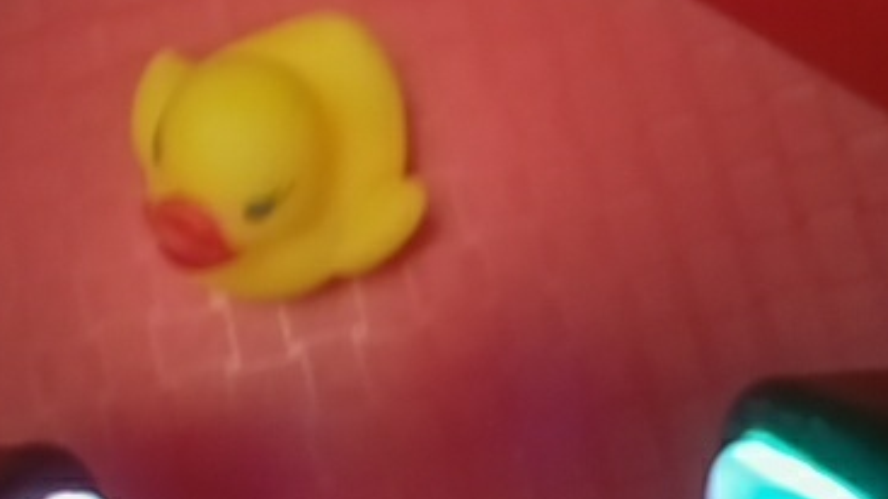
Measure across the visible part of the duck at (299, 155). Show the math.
Physical size ≈ 2.9 cm
Endpoints: (146, 195), (404, 129)
Apparent size = √((404 - 146)² + (195 - 129)²) = 266 px
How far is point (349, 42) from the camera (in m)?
0.088
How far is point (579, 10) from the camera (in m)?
0.103
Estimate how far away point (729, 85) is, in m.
0.101
